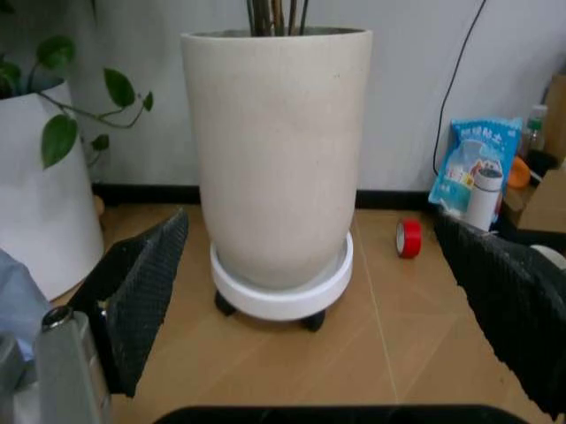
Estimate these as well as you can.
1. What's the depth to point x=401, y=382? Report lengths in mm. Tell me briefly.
Looks like 618mm.
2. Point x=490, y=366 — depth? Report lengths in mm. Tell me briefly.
Around 643mm.
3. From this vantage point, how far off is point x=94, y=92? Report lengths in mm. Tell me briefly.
That's 1074mm.
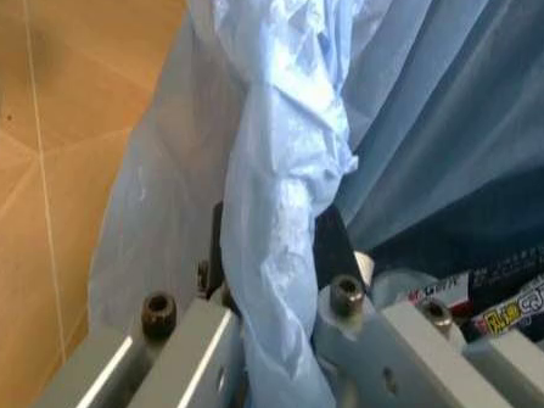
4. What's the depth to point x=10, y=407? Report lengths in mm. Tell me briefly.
Looks like 376mm.
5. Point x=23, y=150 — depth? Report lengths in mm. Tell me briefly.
Around 481mm.
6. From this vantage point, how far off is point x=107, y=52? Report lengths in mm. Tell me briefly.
That's 566mm.
